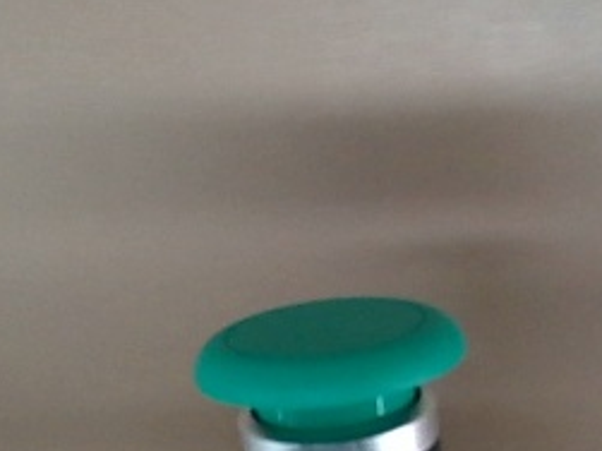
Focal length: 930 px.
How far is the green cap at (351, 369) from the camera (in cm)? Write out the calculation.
True span ≈ 3.5 cm
Edges: (195, 369), (449, 369)
Span in the image = 449 − 195 = 254 px
Distance from the camera = focal length × true span / span in the image = 930 × 3.5 / 254 = 12.8 cm
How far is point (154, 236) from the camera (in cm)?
29.6
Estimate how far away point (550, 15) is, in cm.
26.7
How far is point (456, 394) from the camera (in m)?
0.305
